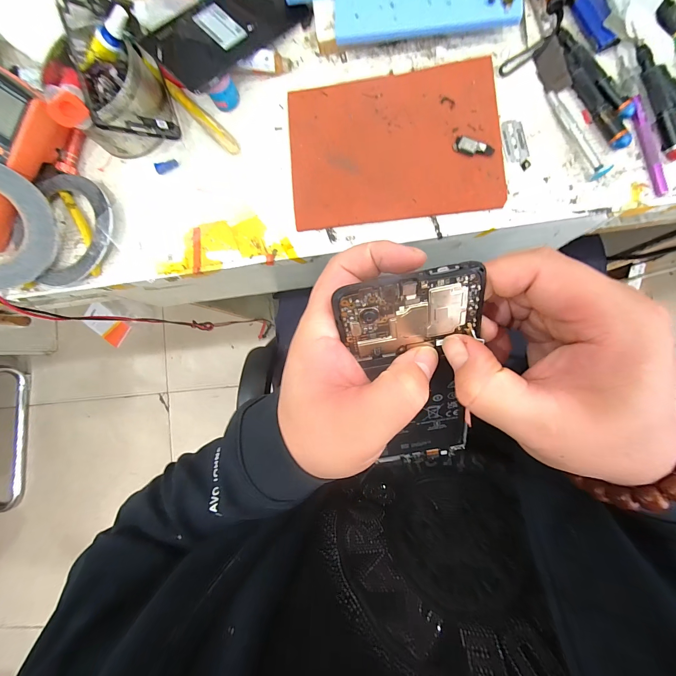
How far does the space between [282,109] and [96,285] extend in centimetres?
28.2

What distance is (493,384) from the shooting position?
0.14 meters

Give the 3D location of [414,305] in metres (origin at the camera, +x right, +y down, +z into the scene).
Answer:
(0.037, -0.016, 0.150)

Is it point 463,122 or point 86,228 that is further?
point 86,228

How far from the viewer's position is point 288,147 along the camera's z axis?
0.32 meters

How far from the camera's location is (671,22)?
0.908ft

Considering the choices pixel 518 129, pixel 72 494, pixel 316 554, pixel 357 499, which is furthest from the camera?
pixel 72 494

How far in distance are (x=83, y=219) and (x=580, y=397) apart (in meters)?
0.47

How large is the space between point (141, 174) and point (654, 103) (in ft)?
1.67

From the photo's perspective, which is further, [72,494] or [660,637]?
[72,494]

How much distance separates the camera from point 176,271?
13.08 inches

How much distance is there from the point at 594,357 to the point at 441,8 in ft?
1.17

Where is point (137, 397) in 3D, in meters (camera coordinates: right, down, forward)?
(-0.769, 0.227, 1.186)

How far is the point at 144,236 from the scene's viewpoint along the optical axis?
338 mm

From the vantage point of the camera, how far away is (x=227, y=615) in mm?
173

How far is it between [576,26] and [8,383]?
2.00m

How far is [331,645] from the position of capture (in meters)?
0.16

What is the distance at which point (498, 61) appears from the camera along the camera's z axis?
0.30m

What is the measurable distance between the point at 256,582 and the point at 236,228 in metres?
0.30

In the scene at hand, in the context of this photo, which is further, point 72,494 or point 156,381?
point 72,494

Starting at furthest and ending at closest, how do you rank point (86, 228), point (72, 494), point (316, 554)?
point (72, 494), point (86, 228), point (316, 554)

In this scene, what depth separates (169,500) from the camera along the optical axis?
0.792 ft

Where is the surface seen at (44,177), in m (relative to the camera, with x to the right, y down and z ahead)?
(-0.329, -0.180, 0.346)
